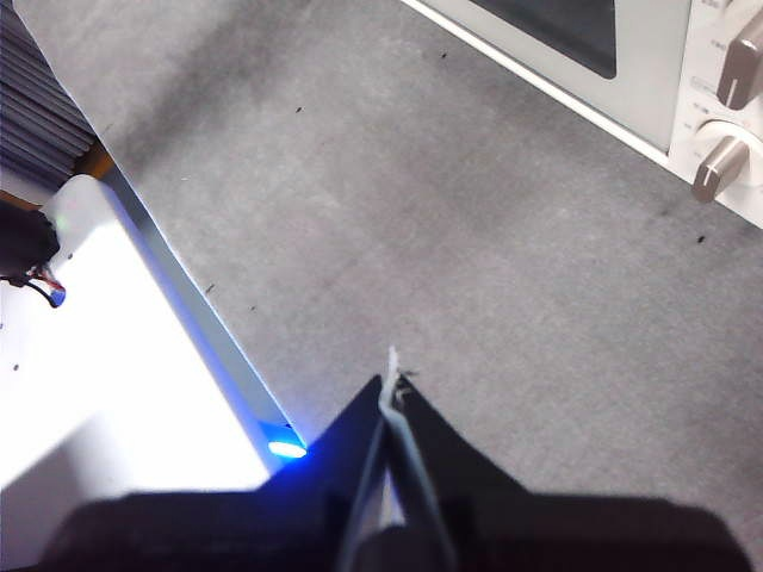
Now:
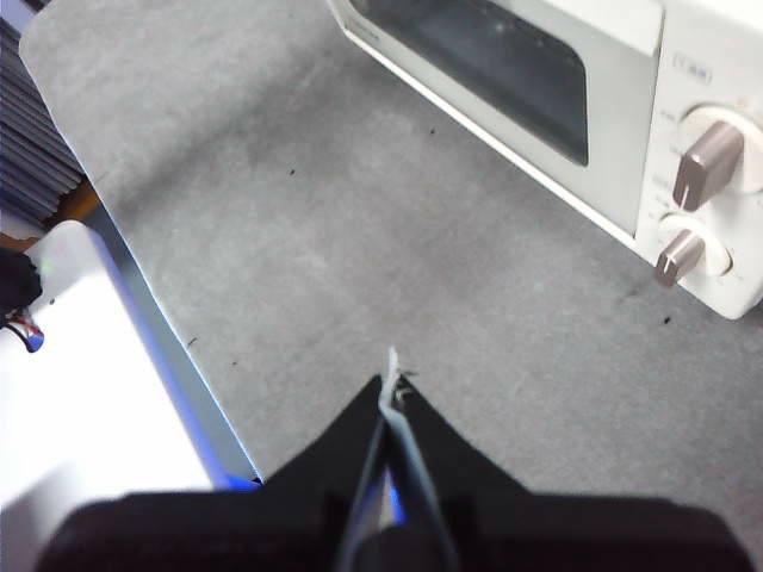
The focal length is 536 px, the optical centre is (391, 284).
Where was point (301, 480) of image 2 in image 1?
on the gripper
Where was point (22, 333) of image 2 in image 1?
[43, 289]
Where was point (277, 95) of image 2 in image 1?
[278, 29]
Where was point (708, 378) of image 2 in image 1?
[744, 296]
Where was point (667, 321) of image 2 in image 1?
[701, 239]
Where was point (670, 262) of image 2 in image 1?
[711, 173]
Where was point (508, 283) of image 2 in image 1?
[530, 210]
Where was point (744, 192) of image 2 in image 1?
out of view
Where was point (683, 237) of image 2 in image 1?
[725, 145]
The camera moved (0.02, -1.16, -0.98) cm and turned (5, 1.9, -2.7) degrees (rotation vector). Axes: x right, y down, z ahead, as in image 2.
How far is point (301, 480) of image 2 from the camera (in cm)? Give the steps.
Match in image 1: it moves with the camera, so can't triangulate
Depth ≈ 8.1 cm
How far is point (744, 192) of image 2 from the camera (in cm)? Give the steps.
Match in image 1: out of view, so can't triangulate
Depth ≈ 19.0 cm
